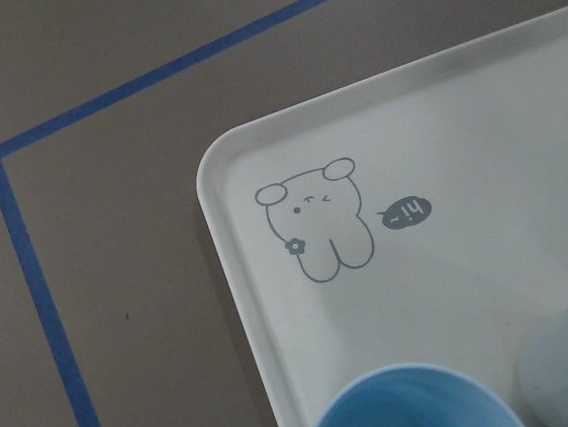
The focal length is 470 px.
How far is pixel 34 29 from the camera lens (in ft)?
1.032

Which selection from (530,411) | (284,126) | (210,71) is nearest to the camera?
(530,411)

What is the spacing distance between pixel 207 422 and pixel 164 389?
2.8 cm

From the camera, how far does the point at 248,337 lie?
234 mm

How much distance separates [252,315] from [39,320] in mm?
116

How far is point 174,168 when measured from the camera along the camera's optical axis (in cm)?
27.7

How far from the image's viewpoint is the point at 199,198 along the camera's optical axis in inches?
10.10

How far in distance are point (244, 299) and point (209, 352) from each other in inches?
1.28

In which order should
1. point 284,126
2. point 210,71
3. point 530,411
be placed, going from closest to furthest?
point 530,411 → point 284,126 → point 210,71

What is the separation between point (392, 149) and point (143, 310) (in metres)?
0.166

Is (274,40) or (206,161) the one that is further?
(274,40)

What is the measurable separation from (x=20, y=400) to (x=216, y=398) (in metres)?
0.102

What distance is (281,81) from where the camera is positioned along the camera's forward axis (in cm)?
29.4

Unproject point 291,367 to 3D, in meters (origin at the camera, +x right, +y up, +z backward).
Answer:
(0.004, -0.078, -0.236)

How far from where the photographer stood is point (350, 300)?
0.247 meters

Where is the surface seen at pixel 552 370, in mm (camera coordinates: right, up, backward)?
(107, -63, -189)

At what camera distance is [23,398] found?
23.7 cm

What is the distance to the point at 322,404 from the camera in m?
0.230

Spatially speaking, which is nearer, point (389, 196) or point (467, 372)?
point (467, 372)

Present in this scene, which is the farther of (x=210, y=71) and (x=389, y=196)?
(x=210, y=71)

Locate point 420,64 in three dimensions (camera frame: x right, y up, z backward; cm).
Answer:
(8.2, 8.9, -28.6)

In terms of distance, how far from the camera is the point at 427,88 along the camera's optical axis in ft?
0.941

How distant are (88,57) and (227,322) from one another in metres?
0.196
